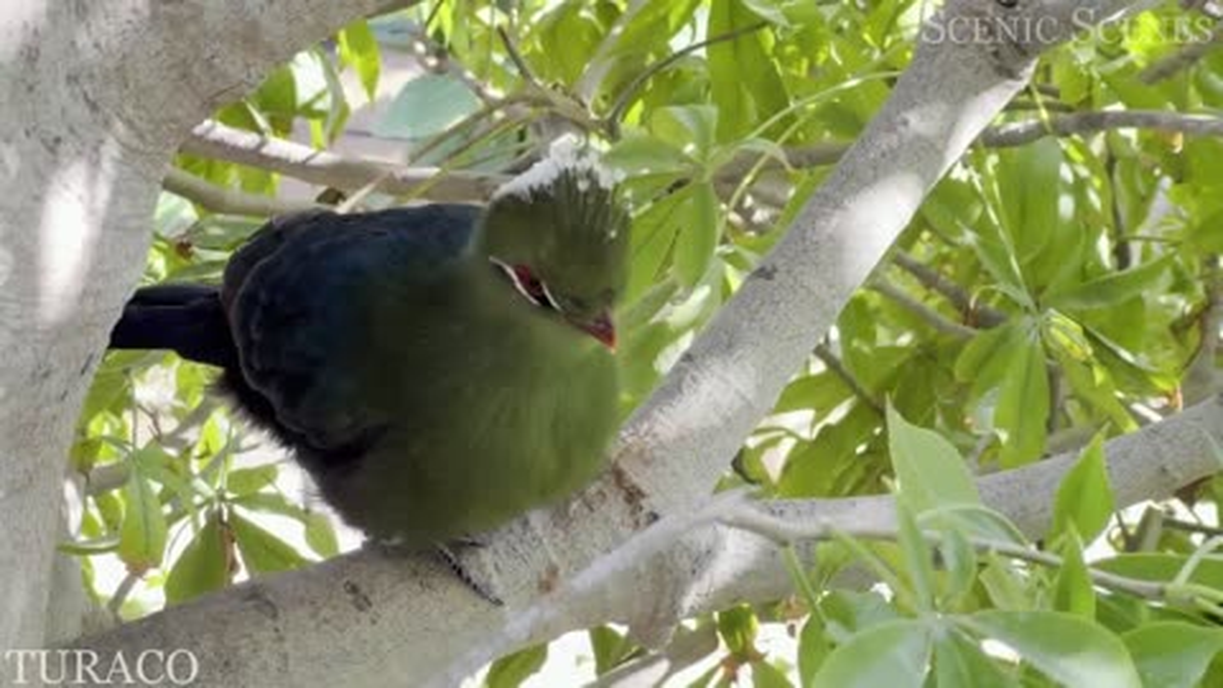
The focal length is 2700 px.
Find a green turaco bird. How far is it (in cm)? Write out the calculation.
Location: (421, 350)
Opposite edges: (110, 345), (615, 335)
Apparent size = √((615 - 110)² + (345 - 335)²) = 505 px
Physical size ≈ 22.0 cm
Distance from the camera = focal length × physical size / apparent size = 2700 × 22.0 / 505 = 117.6 cm
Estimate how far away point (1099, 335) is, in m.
1.32
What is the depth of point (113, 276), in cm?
92.4
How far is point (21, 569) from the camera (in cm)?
94.4
